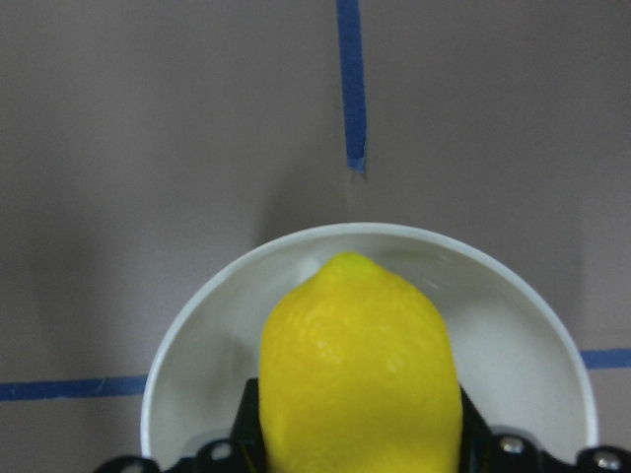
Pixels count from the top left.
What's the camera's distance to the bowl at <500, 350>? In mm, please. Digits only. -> 211
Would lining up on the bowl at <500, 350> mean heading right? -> yes
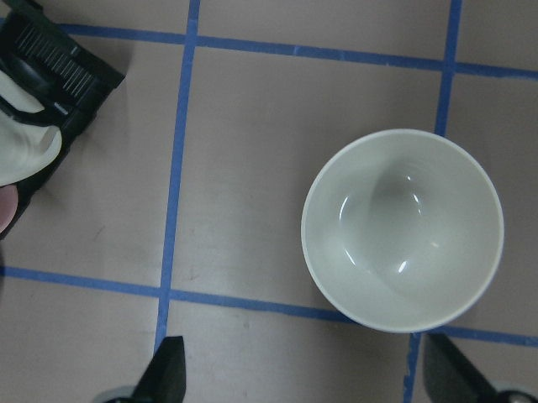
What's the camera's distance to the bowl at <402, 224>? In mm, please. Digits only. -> 361
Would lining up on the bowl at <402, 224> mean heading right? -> yes
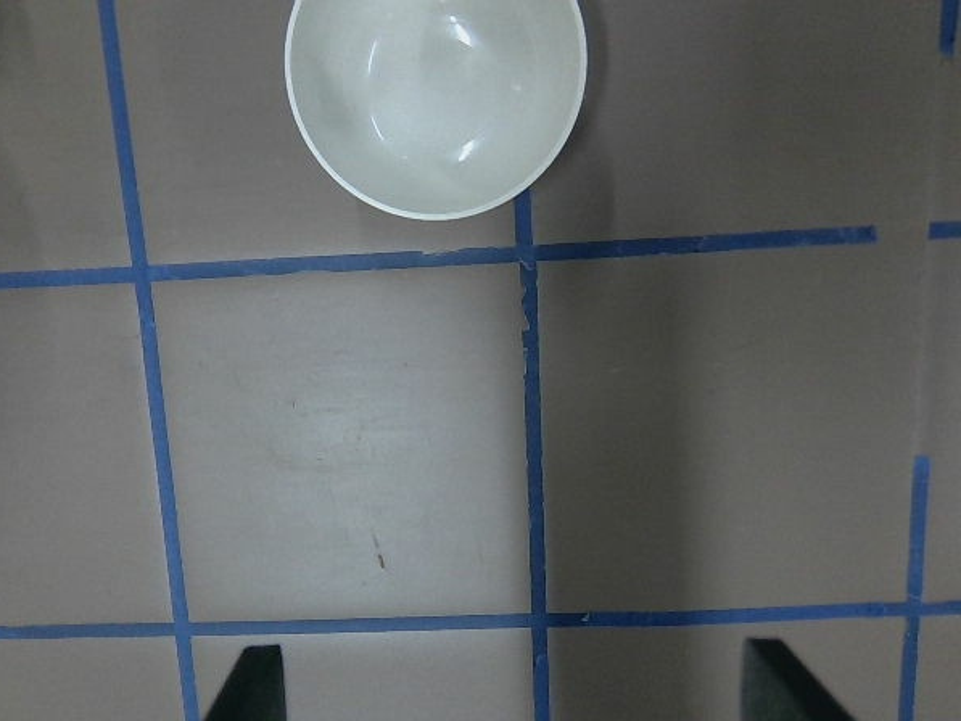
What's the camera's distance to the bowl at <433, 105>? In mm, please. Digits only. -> 436
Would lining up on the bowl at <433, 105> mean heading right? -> no
